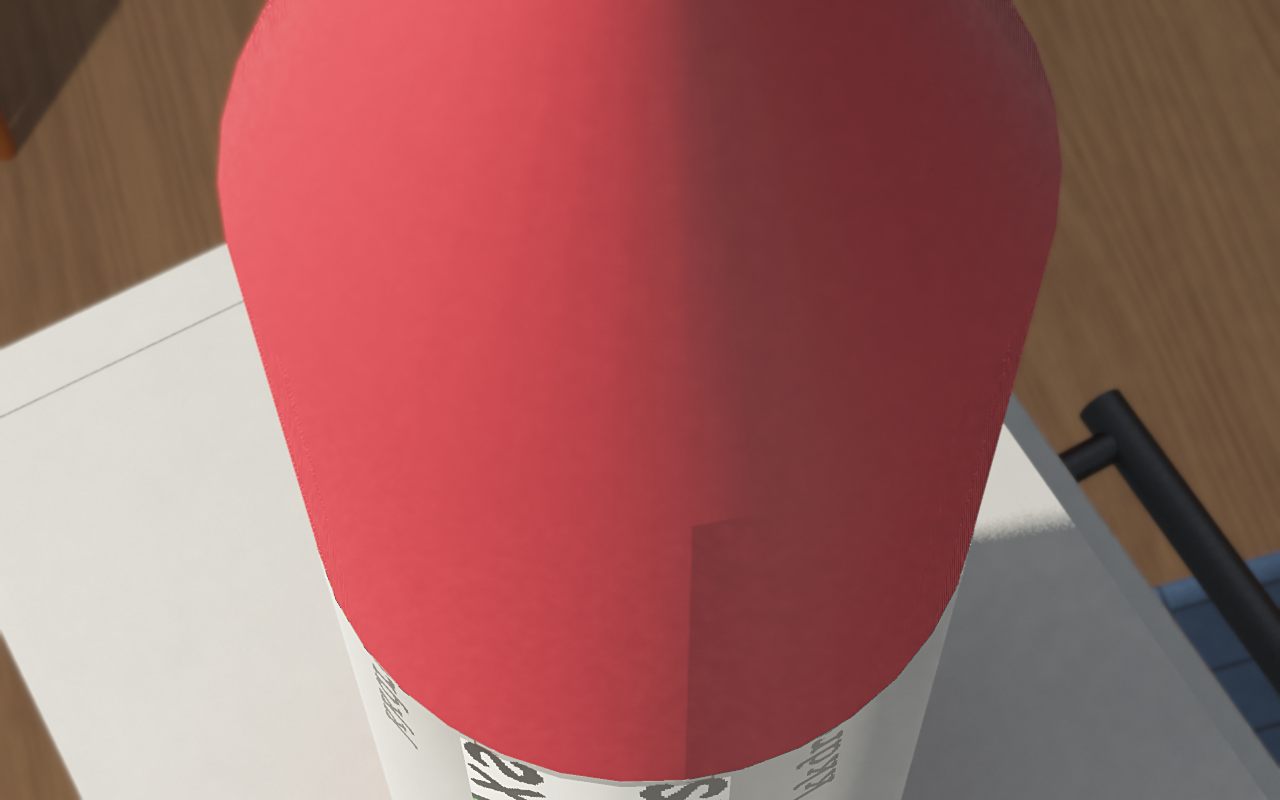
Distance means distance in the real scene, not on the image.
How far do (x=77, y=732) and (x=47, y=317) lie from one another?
4.968 ft

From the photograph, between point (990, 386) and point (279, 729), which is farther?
point (279, 729)

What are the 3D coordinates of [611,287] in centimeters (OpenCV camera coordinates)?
(-0.3, -1.0, 23.0)

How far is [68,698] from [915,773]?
16.1 centimetres

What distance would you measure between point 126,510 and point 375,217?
0.28m

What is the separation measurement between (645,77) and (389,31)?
0.086 ft

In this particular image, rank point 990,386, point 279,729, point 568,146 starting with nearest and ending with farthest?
point 568,146 < point 990,386 < point 279,729

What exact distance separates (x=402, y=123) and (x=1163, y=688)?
0.29 m

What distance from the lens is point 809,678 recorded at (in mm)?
296

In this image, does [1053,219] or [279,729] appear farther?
[279,729]

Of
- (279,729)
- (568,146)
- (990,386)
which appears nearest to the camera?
(568,146)

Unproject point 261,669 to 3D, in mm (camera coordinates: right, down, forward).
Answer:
(-72, 52, 487)

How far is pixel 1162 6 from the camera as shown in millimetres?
2074

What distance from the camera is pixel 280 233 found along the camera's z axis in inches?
9.86

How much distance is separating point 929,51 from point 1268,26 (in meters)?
1.91

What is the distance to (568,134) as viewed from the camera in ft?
0.73

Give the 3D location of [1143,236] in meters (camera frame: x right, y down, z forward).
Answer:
(0.391, -0.127, 1.976)

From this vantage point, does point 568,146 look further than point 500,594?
No

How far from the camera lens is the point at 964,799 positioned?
1.558 feet

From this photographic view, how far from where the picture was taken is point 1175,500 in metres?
0.56

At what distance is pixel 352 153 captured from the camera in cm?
23.8

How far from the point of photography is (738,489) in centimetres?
24.5

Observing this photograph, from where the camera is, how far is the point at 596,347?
0.769ft
